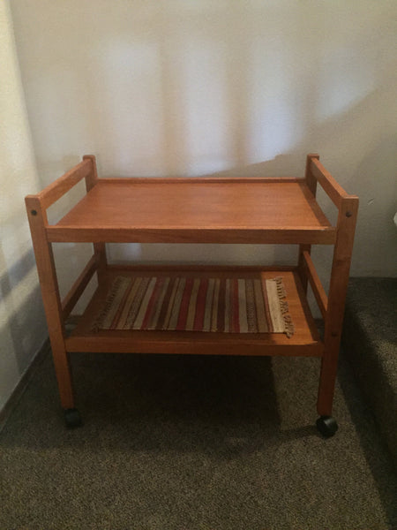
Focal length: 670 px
What is the true 3D distance from the teak bar cart at (198, 223) to the striped woven mat at (196, 306)? ~0.30m
What is the true 3D distance from the cart lower shelf at (199, 338) to the cart top shelf at (195, 212)? ~0.30m
What is the true 3D distance from the vertical wooden leg at (336, 311) to the spot at pixel (42, 131)? ~0.93m
What is the true 3D distance from the cart side handle at (69, 182) to the spot at pixel (218, 313)? ~0.49m
